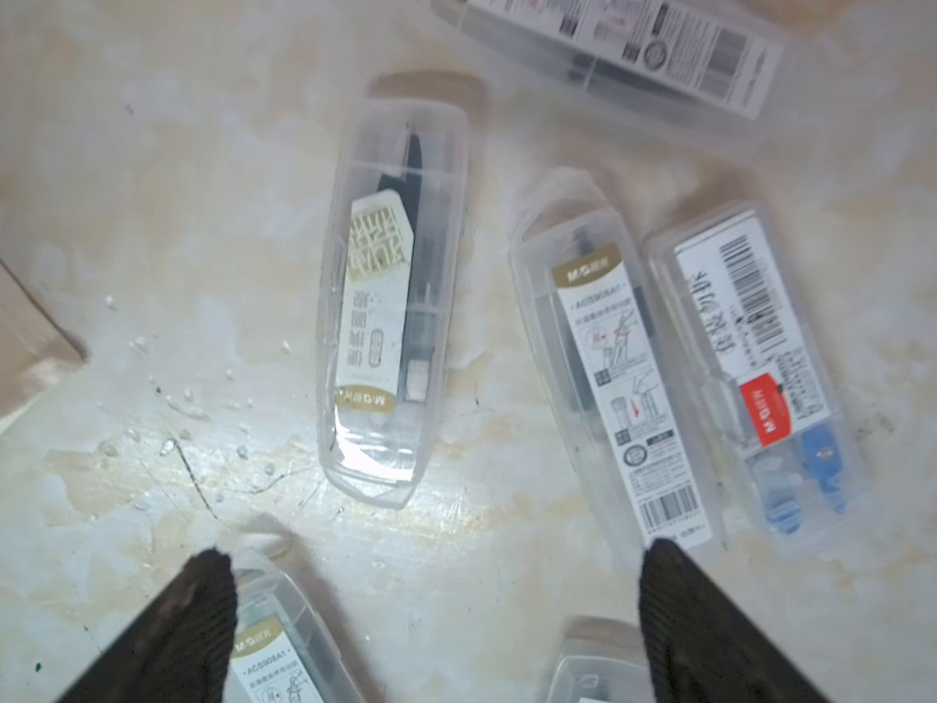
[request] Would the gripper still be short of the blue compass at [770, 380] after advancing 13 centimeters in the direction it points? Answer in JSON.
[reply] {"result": false}
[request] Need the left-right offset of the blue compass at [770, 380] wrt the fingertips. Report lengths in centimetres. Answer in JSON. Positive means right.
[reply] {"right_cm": 12.1}
